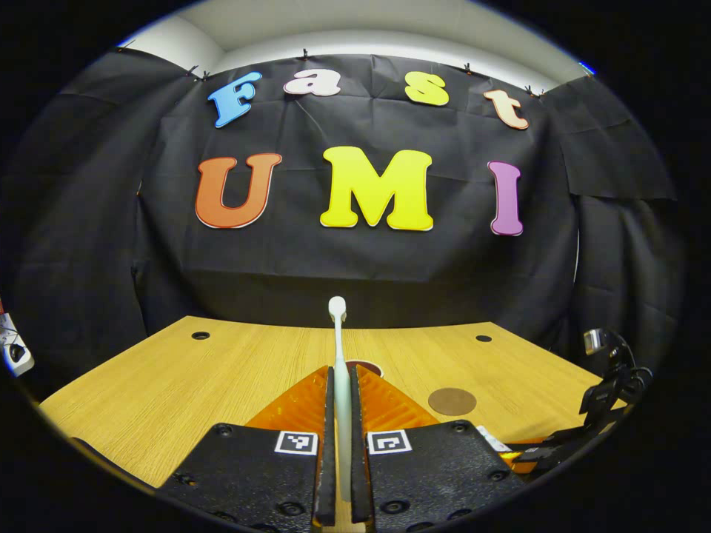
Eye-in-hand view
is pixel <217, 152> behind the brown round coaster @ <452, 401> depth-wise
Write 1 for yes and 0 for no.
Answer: 1
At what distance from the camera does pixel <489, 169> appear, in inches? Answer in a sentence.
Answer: The distance from the camera to pixel <489, 169> is 27.2 inches.
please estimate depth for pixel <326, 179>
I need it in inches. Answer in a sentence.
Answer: Looking through the camera, pixel <326, 179> is about 27.1 inches away.
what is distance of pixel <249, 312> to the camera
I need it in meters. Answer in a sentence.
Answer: Pixel <249, 312> sits 0.668 meters from the camera.
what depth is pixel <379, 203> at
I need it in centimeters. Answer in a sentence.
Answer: Pixel <379, 203> has a depth from the camera of 69.2 centimeters.
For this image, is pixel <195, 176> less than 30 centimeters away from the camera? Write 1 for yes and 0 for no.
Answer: 0
